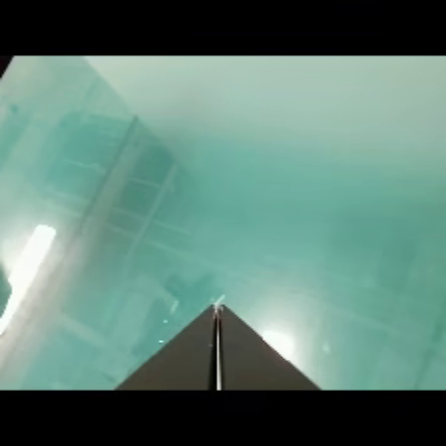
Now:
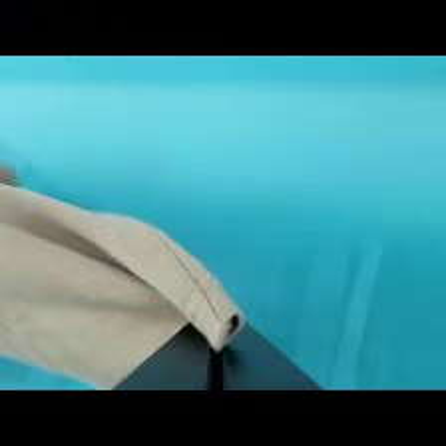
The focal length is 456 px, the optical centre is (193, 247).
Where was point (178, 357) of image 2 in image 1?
on the gripper
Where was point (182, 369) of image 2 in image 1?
on the gripper
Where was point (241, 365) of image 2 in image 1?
on the gripper
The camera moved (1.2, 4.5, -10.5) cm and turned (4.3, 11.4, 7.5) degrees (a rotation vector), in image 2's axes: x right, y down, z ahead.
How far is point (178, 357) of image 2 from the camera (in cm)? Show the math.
Same point in image 1: it moves with the camera, so can't triangulate
Depth ≈ 12.2 cm
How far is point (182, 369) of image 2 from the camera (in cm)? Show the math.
Same point in image 1: it moves with the camera, so can't triangulate
Depth ≈ 11.5 cm
